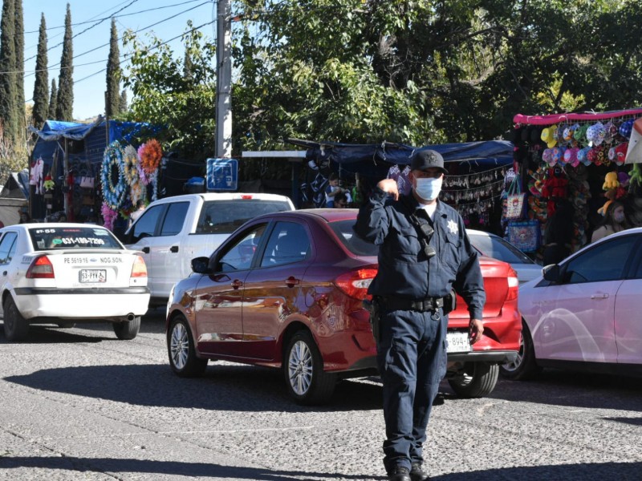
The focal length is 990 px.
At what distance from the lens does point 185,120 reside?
2595 cm

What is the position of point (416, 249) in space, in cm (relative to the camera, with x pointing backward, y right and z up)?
(-552, 54, -5)

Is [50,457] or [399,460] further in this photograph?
[50,457]

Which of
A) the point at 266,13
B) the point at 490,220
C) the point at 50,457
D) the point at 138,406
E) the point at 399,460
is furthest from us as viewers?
the point at 266,13

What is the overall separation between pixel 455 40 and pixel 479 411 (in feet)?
63.8

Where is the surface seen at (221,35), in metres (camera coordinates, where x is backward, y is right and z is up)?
(-21.34, -2.14, 4.44)

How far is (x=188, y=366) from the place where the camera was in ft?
32.6

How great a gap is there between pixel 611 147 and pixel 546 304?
419 cm

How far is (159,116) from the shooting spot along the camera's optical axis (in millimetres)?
25594

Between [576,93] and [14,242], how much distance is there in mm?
16167

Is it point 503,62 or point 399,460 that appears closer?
point 399,460

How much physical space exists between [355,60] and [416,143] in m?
3.01

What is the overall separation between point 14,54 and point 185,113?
47.9 m

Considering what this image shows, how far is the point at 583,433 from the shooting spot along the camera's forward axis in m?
7.04

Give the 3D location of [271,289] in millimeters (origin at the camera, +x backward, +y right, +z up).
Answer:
(-8570, -429, -429)

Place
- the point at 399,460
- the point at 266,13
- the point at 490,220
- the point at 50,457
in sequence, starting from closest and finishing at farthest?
the point at 399,460 → the point at 50,457 → the point at 490,220 → the point at 266,13

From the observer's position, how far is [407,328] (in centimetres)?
545

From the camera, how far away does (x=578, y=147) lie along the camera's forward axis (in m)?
13.9

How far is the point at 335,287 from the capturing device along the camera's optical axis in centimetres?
773

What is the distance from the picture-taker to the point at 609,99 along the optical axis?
24766 mm

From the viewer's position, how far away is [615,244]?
31.0ft

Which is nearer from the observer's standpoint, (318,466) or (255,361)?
(318,466)

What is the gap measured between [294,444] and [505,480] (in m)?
1.64
